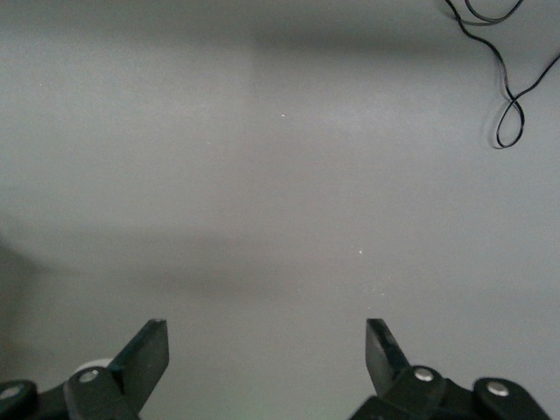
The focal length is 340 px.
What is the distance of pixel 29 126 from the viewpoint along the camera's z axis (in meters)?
0.56

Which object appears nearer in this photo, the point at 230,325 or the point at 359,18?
the point at 359,18

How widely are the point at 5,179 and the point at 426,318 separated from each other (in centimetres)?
76.3

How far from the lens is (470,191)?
0.54 m

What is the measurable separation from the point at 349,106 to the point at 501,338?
0.48 meters

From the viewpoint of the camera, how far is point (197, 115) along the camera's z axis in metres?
0.54

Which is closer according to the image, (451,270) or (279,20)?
(279,20)

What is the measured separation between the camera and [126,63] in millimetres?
531

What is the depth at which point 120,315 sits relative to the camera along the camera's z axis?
61.0 cm

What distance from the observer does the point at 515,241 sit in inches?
21.83

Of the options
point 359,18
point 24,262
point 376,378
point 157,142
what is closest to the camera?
point 376,378

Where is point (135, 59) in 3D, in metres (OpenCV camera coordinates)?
(-0.232, -0.239, 0.529)

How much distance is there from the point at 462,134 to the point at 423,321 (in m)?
0.32

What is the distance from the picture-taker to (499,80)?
1.680 feet

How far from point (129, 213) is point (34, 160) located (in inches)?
7.13

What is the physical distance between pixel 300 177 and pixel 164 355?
1.401 feet

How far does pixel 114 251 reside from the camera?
58.9cm

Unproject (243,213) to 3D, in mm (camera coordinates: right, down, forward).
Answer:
(-64, 4, 566)

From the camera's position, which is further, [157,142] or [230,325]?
[230,325]

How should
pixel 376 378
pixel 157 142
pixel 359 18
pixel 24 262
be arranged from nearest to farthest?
pixel 376 378
pixel 359 18
pixel 157 142
pixel 24 262

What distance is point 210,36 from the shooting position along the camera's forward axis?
51.8cm

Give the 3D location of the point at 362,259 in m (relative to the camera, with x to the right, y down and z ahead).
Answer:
(0.136, 0.081, 0.572)

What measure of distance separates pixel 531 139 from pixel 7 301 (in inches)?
37.05
